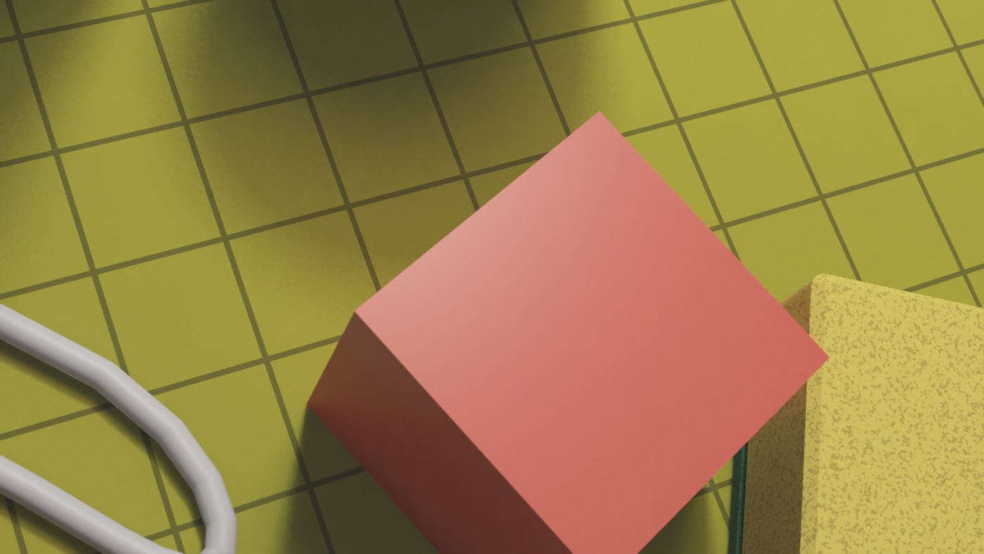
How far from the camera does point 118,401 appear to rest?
26.4 cm

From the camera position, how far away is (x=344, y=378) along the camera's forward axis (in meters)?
0.250

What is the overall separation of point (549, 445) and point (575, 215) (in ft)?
0.130

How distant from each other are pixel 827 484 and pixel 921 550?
0.067 ft

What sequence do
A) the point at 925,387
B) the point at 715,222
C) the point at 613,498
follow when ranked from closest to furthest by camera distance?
1. the point at 613,498
2. the point at 925,387
3. the point at 715,222

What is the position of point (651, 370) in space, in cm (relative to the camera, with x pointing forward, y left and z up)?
(23.5, -2.6, -1.5)

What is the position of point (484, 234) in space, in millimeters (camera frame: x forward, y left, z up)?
(236, 1, 7)

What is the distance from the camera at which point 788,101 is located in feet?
1.080

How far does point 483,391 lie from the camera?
227 millimetres

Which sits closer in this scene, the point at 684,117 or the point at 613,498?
the point at 613,498

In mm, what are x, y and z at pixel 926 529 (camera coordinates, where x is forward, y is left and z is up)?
(261, -78, -45)

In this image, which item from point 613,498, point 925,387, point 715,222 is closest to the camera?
point 613,498

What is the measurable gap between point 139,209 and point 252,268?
0.025 metres

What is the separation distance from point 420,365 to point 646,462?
0.039 m

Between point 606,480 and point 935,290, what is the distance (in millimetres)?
128

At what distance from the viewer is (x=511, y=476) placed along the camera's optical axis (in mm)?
223

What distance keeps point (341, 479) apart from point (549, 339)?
0.207ft

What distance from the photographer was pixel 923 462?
0.872 feet

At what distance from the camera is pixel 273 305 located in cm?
28.3

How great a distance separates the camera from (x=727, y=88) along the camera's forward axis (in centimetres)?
32.6

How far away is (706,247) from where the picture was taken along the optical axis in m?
0.245
